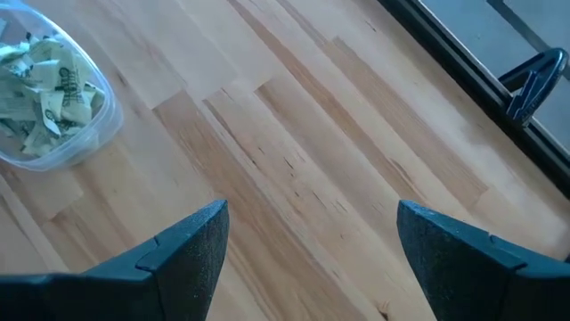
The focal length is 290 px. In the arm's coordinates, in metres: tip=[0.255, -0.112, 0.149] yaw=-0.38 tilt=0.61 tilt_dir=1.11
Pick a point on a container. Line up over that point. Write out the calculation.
Container: pixel (82, 141)
Going straight down, the gripper lands at: (291, 225)
Gap right in the image ≈ -0.169 m
Gap up in the image ≈ 0.061 m
Image right, in the arm's axes = (cos(yaw), sin(yaw)) = (cos(-0.38), sin(-0.38)) = (0.929, -0.371)
Image up, in the arm's axes = (-sin(yaw), cos(yaw)) = (0.371, 0.929)
Move = gap right × image right + gap up × image up = -0.169 × (0.929, -0.371) + 0.061 × (0.371, 0.929) = (-0.134, 0.119) m
Goal = tip + move = (0.255, -0.112) + (-0.134, 0.119) = (0.121, 0.007) m
Distance to move = √((-0.134)² + 0.119²) = 0.179 m
Already lined up (within 0.02 m)? 0.179 ≥ 0.02, so no
